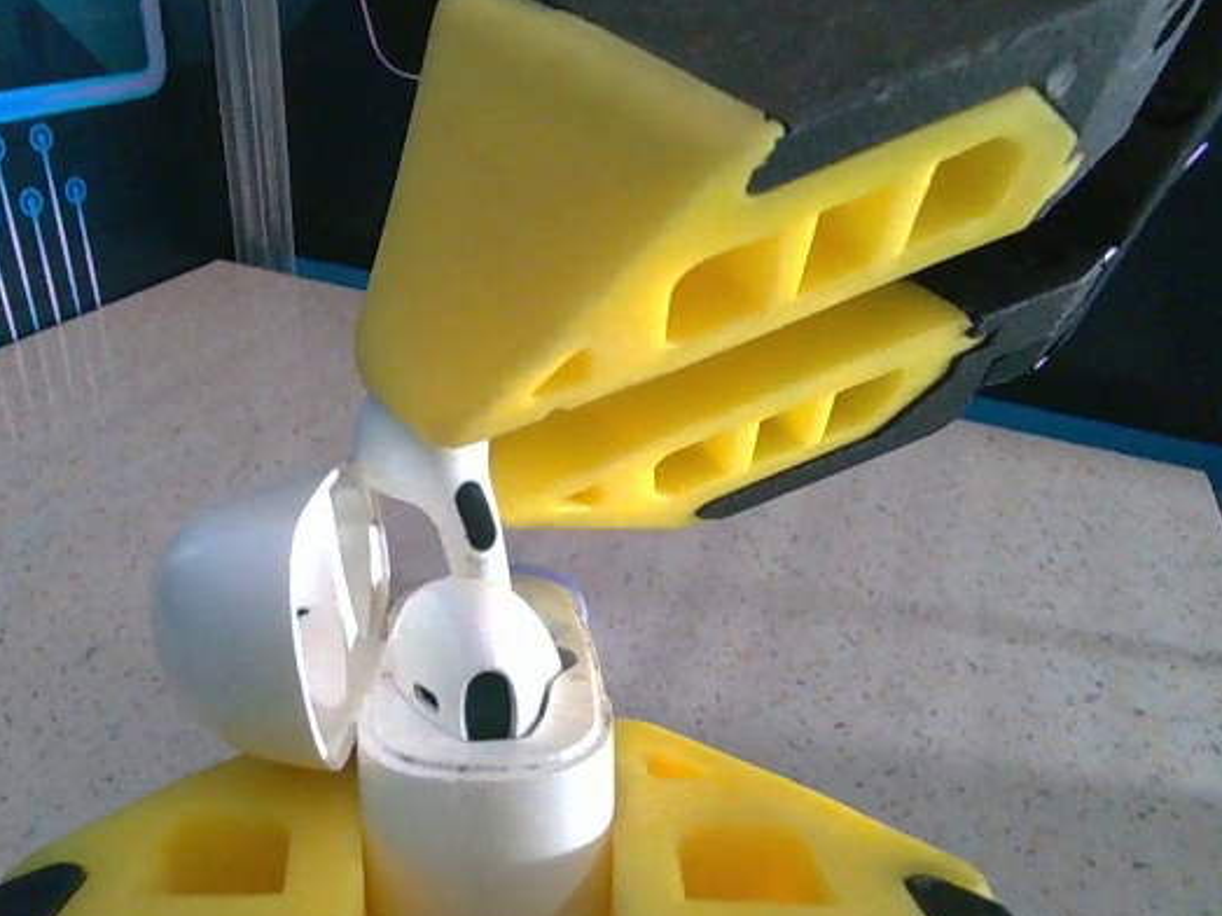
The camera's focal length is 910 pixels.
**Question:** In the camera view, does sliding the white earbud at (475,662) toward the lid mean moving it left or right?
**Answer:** left

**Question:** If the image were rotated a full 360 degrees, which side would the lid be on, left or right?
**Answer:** left

